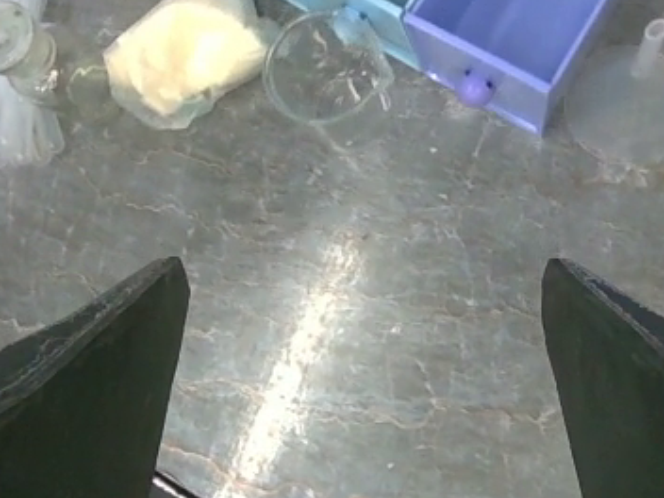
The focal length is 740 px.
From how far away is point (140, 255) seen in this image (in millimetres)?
430

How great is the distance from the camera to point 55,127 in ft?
1.47

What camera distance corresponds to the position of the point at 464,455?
1.213 feet

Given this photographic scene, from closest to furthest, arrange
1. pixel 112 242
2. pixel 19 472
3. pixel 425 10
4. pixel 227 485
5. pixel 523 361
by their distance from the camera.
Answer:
pixel 19 472 → pixel 425 10 → pixel 523 361 → pixel 227 485 → pixel 112 242

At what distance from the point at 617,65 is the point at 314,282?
7.78 inches

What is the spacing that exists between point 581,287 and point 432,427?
26.5 centimetres

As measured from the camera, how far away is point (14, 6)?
14.53 inches

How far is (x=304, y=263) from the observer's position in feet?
1.32

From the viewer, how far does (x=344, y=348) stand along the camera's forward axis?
1.287ft

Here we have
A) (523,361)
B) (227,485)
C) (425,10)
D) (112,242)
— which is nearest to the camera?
(425,10)

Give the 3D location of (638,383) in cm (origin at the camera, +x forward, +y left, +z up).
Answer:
(9.7, -4.0, -1.8)

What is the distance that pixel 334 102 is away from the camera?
1.348ft

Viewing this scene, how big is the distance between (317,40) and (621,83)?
17.0 cm

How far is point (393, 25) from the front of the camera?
0.35 m

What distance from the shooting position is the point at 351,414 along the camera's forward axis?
387 millimetres

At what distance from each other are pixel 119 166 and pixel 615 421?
38.1 cm

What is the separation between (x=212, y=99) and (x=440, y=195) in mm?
139

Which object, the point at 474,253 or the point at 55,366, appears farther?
the point at 474,253

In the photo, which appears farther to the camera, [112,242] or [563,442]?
[112,242]

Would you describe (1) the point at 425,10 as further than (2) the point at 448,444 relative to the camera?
No

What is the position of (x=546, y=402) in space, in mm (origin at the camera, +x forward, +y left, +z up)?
(362, -104, -74)

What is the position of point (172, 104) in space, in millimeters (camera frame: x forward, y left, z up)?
(394, 85, 77)

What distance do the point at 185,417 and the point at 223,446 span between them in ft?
0.09
